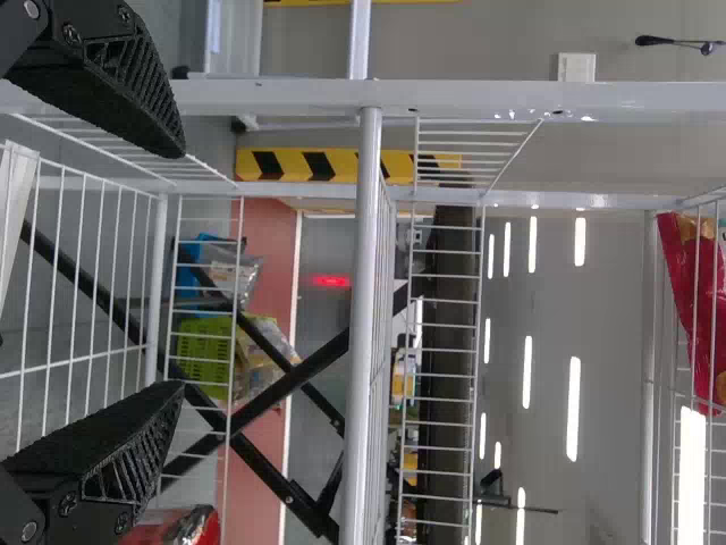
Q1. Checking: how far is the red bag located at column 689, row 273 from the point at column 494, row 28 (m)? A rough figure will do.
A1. 1.4 m.

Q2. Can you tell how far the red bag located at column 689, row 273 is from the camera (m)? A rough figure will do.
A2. 0.4 m.

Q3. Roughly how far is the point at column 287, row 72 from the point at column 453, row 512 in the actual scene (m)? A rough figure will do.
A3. 1.5 m.

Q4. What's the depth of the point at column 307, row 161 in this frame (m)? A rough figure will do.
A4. 1.5 m.

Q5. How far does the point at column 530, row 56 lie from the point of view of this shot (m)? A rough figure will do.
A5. 1.4 m.

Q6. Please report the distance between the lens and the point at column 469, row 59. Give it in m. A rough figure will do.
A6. 1.5 m.

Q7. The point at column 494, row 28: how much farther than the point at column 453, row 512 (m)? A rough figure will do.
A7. 1.0 m.

